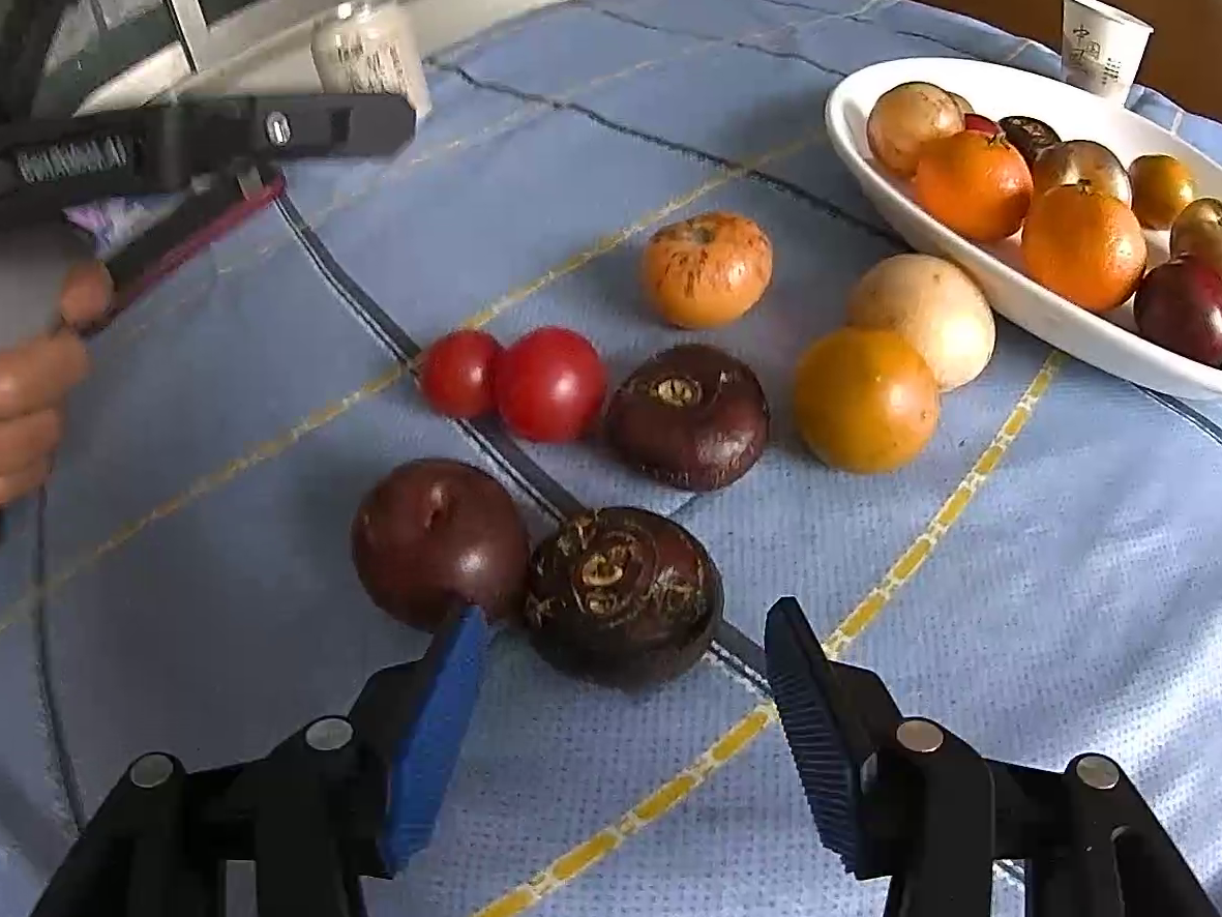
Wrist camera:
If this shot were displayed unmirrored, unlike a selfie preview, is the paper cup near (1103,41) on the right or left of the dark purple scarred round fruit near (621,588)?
right
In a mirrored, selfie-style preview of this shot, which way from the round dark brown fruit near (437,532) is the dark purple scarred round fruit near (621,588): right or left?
left
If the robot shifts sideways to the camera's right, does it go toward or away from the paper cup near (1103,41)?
toward
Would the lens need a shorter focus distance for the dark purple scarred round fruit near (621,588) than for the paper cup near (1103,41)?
yes
